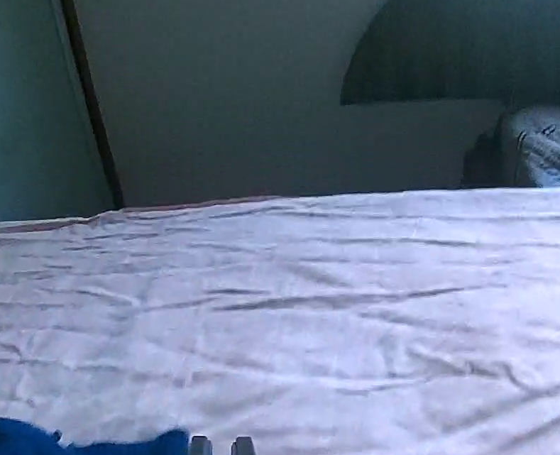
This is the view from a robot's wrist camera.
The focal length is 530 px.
**In this image, is point (196, 282) over 0.7 meters away from the camera?
Options: No | Yes**
No

**Is point (343, 216) or point (115, 59) the nearer one?
Options: point (115, 59) | point (343, 216)**
point (343, 216)

**What's the distance between point (115, 59) and point (196, 282)?
Options: 1.22 meters | 0.30 meters | 2.45 meters | 0.61 meters**
1.22 meters

**So how far away from us is point (438, 58) in this picture?
Options: 5.12 meters | 1.16 meters | 2.44 meters**
1.16 meters

**Please report the distance between the lens and point (104, 41).
Options: 2.67 meters | 0.73 meters | 5.08 meters | 1.40 meters**
1.40 meters

**Compute the depth of point (411, 170) in camera coordinates.
Options: 2.88 meters | 1.28 meters | 1.92 meters**
1.28 meters

**How far is it from point (104, 41) over to point (438, 58)?
Options: 1.96 meters | 4.30 meters | 0.90 meters | 0.41 meters**
0.90 meters

**Estimate the distance between the camera and point (59, 68).
Options: 1.37 meters | 4.46 meters | 8.05 meters | 2.47 meters**
1.37 meters

